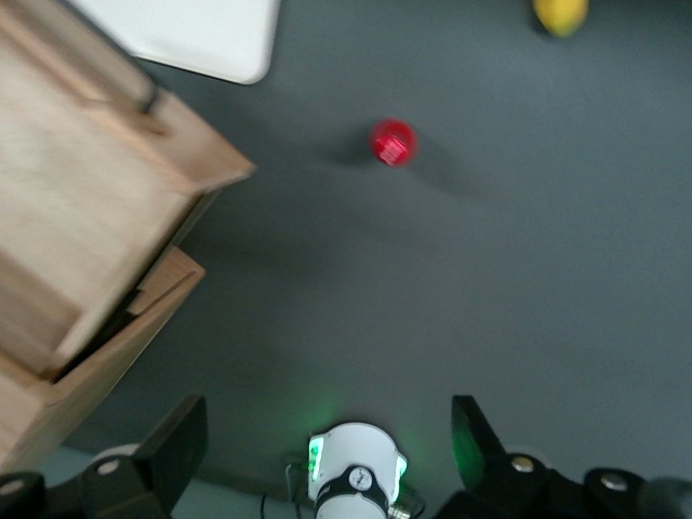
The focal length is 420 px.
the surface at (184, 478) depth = 12.6 centimetres
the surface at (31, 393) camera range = 35.0 centimetres
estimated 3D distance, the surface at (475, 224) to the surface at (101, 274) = 48.5 centimetres
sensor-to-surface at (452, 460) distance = 79.0 centimetres
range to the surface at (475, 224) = 62.1 centimetres
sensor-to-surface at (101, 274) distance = 40.0 centimetres
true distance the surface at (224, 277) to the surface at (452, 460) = 54.5 centimetres
